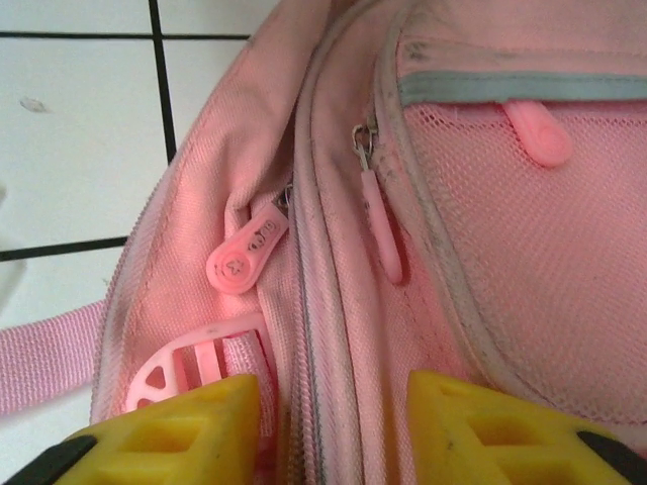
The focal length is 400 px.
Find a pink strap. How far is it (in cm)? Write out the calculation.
Position in the image: (45, 354)
Endpoints: (41, 322), (62, 393)
Apparent size = √((62 - 41)² + (393 - 322)²) = 74 px
Actual size ≈ 2.4 cm
Depth = focal length × actual size / apparent size = 400 × 2.4 / 74 = 13.0 cm
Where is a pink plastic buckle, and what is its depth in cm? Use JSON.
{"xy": [147, 389], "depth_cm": 8.4}
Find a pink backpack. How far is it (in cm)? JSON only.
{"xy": [402, 189], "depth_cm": 10.1}
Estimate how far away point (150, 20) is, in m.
0.183
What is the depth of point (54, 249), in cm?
13.5
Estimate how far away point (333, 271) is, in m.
0.094
